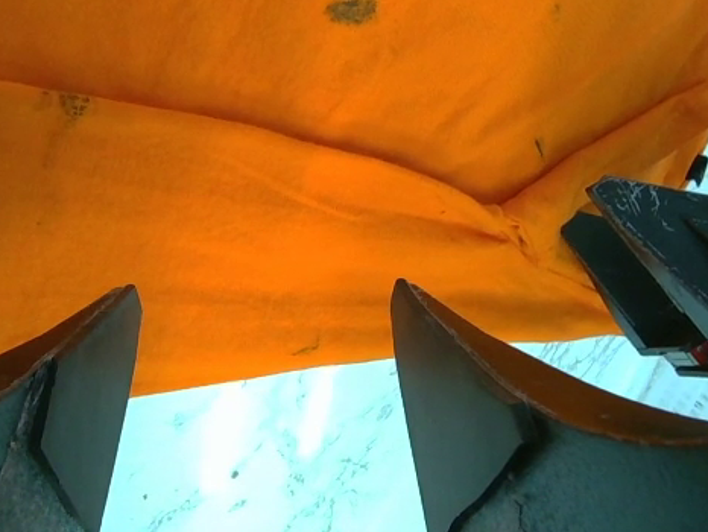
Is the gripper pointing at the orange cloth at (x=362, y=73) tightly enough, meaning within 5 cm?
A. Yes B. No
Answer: A. Yes
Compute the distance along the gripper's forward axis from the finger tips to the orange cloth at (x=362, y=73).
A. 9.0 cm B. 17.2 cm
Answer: A. 9.0 cm
